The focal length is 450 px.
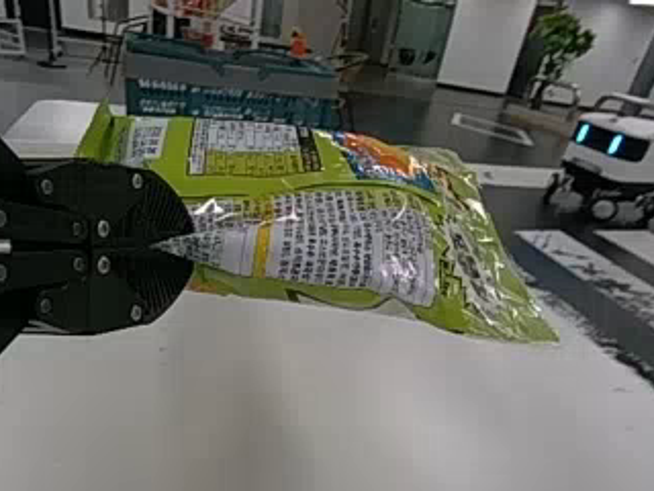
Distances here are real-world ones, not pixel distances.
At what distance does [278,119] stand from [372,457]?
50.4cm

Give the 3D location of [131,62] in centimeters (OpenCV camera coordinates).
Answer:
(-25.0, -23.4, 56.4)

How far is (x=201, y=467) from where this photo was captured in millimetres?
249

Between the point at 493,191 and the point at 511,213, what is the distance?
47.7 cm

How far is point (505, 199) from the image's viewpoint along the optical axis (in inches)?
131.64

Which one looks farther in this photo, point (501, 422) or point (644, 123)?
point (644, 123)

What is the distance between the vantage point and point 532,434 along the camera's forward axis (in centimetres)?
30.8

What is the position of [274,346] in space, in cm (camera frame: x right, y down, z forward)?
(-4.1, 7.9, 34.6)

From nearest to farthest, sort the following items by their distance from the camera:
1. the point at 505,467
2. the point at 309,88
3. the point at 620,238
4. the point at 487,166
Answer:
the point at 505,467
the point at 309,88
the point at 620,238
the point at 487,166

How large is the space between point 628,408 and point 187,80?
0.602m

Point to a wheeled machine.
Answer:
(626, 148)

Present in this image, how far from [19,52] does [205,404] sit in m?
7.659

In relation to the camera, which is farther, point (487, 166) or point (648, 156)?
point (487, 166)

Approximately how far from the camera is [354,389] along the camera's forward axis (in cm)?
31.9

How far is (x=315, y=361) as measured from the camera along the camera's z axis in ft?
1.112

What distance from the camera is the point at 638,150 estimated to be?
3.025 metres

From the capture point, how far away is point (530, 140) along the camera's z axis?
19.158ft

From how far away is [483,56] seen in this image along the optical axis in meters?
9.674
